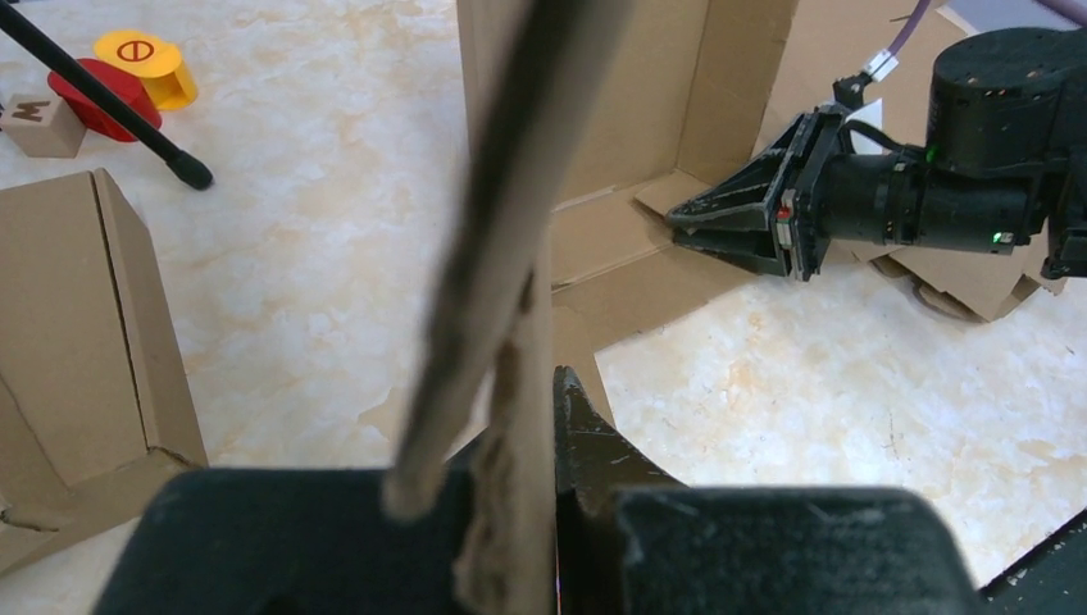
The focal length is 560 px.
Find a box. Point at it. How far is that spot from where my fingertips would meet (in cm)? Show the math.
Where the fingertips would meet: at (552, 379), depth ≈ 14.9 cm
Box: at (100, 432), depth ≈ 25.0 cm
Forward = object depth - fingertip depth = 25.0 - 14.9 = 10.1 cm
Right of the fingertips ≈ -20.7 cm
Down from the fingertips ≈ 3.8 cm
Distance = √(forward² + right² + down²) = √(10.1² + (-20.7)² + 3.8²) = 23.3 cm
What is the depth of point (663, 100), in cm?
39.4
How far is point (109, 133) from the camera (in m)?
0.399
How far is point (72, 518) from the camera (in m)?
0.242
